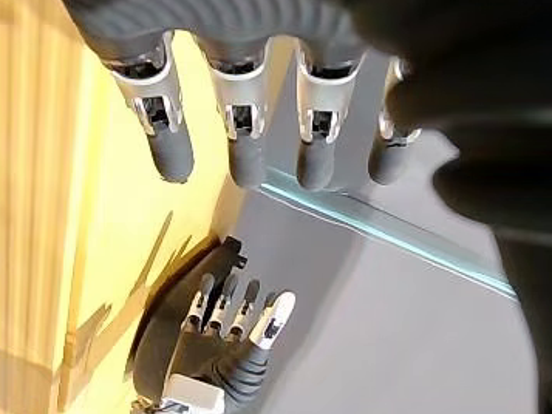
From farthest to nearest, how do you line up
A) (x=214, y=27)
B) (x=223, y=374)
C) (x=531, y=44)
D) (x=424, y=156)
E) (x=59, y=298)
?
(x=424, y=156), (x=223, y=374), (x=59, y=298), (x=214, y=27), (x=531, y=44)

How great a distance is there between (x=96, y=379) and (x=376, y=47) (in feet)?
1.197

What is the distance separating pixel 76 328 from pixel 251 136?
0.184 meters

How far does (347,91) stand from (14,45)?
0.457 ft

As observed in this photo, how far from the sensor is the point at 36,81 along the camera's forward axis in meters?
0.197

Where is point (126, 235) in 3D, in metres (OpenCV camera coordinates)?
(-0.092, 0.018, 0.287)

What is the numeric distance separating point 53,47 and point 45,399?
0.723 ft

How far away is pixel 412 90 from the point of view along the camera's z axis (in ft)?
0.213

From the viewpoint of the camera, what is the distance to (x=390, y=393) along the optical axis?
109.5cm

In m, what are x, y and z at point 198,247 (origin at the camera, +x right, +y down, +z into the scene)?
(-0.086, 0.047, 0.520)

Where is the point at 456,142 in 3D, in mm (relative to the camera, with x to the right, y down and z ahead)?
(24, -8, 63)

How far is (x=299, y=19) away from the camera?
8.6 centimetres

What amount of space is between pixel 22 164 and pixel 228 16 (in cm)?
16.8

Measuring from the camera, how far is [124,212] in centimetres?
27.1

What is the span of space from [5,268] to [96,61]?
12.9cm

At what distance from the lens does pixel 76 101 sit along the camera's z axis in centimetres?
19.7

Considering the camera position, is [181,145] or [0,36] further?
[0,36]

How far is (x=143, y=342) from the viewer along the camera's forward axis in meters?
0.420

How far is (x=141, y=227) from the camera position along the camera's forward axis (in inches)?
12.33

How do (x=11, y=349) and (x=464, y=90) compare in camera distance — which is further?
(x=11, y=349)

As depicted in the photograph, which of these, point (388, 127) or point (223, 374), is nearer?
point (388, 127)

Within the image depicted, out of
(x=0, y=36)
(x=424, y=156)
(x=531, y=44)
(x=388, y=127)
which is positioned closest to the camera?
(x=531, y=44)

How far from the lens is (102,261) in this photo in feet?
0.872
